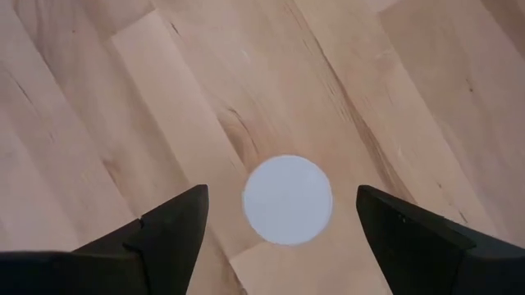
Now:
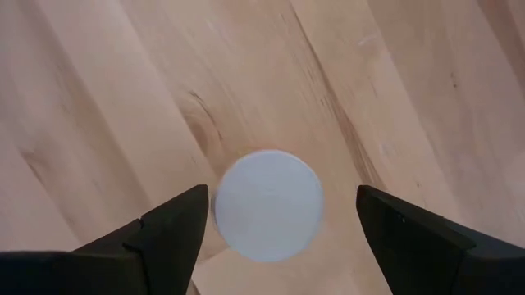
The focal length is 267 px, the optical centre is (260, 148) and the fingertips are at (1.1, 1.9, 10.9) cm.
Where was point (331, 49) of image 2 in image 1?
[348, 65]
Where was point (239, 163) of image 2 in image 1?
[261, 166]
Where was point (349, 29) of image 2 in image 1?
[364, 47]
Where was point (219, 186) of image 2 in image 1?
[246, 186]
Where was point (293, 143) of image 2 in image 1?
[318, 150]
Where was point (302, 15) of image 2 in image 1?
[321, 38]
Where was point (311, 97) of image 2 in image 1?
[332, 108]
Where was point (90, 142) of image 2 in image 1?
[151, 152]
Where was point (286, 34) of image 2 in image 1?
[308, 56]
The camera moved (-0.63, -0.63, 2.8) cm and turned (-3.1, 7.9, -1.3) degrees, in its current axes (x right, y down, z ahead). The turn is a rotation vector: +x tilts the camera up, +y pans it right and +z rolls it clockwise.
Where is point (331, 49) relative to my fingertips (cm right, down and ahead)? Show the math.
In image 1: (348, 65)
Lens distortion: small
Without the rotation = (348, 65) rotated by (3.1, -7.9, 1.3) degrees = (312, 54)
Shift in x = 312 - 331 = -19 px
Pixels from centre = 312 - 260 = 52 px
Depth = (focal length * move right - pixels from centre * move ahead) / shift = (267 * (-0.63) - 52 * 2.8) / (-19) = (-168.21 - 145.6) / (-19) = -313.81 / (-19) = 16.5 cm
Right of the camera = (x - centre x) * depth / focal length = (331 - 260) * 16.5 / 267 = 4.4 cm
Down from the camera = (y - centre y) * depth / focal length = (49 - 148) * 16.5 / 267 = -6.1 cm
From the fingertips = (right, down, depth) - fingertips = (4.4, -6.1, 16.5) - (1.1, 1.9, 10.9) = (3.3, -8.0, 5.6) cm
If I closed now, would that point be between the fingertips? no
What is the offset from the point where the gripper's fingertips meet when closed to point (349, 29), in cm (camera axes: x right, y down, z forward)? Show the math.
In image 1: (364, 47)
Lens distortion: small
Without the rotation = (364, 47) rotated by (3.1, -7.9, 1.3) degrees = (328, 37)
Shift in x = 328 - 349 = -21 px
Pixels from centre = 328 - 260 = 68 px
Depth = (focal length * move right - pixels from centre * move ahead) / shift = (267 * (-0.63) - 68 * 2.8) / (-21) = (-168.21 - 190.4) / (-21) = -358.61 / (-21) = 17.1 cm
Right of the camera = (x - centre x) * depth / focal length = (349 - 260) * 17.1 / 267 = 5.7 cm
Down from the camera = (y - centre y) * depth / focal length = (29 - 148) * 17.1 / 267 = -7.6 cm
From the fingertips = (right, down, depth) - fingertips = (5.7, -7.6, 17.1) - (1.1, 1.9, 10.9) = (4.6, -9.5, 6.2) cm
If I closed now, would that point be between the fingertips? no
